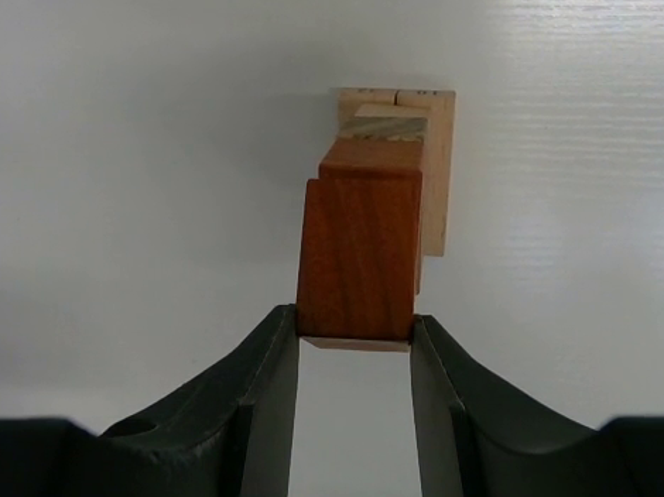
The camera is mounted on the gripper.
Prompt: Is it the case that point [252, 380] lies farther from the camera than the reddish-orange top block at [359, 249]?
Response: no

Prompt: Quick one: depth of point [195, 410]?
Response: approx. 8.2 centimeters

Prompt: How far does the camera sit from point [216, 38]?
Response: approx. 25.2 centimeters

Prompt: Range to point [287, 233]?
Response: approx. 28.8 centimeters

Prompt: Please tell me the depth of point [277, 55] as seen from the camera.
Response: approx. 24.9 centimeters

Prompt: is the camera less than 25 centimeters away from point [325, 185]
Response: yes

